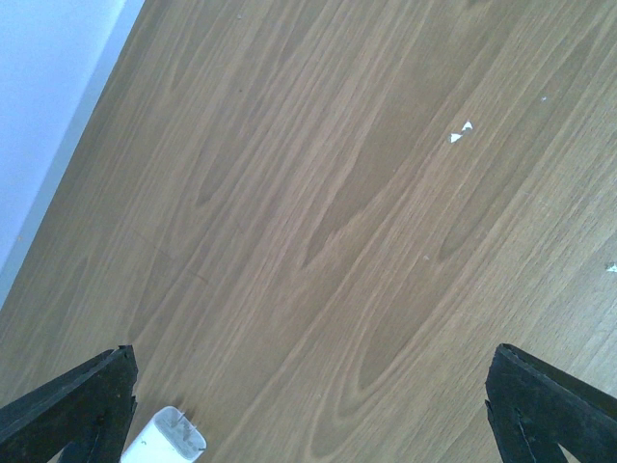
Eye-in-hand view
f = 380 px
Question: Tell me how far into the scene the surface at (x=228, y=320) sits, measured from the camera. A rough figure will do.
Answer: 27 cm

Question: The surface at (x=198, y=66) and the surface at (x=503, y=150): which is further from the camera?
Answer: the surface at (x=198, y=66)

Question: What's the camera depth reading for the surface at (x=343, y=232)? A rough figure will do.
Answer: 25 cm

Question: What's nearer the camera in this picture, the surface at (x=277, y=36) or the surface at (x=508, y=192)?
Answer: the surface at (x=508, y=192)

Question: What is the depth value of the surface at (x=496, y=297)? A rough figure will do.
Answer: 23 cm

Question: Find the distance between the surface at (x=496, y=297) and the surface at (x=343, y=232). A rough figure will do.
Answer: 10 cm

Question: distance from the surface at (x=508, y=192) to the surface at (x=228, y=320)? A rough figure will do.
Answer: 20 cm

